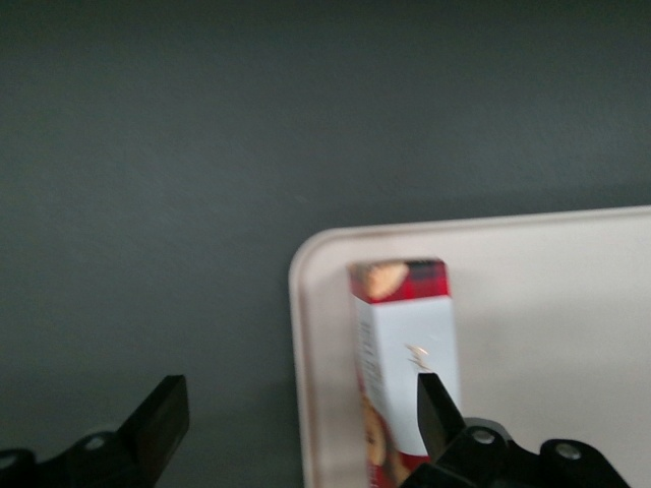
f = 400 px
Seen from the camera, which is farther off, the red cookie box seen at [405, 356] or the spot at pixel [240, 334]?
The spot at pixel [240, 334]

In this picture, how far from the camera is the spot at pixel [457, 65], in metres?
About 0.287 metres

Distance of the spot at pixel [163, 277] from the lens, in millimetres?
About 279 millimetres

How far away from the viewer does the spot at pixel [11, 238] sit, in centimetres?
About 27.4 centimetres

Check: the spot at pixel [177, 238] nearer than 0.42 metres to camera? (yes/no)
Yes

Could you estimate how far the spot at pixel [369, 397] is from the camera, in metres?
About 0.229 metres

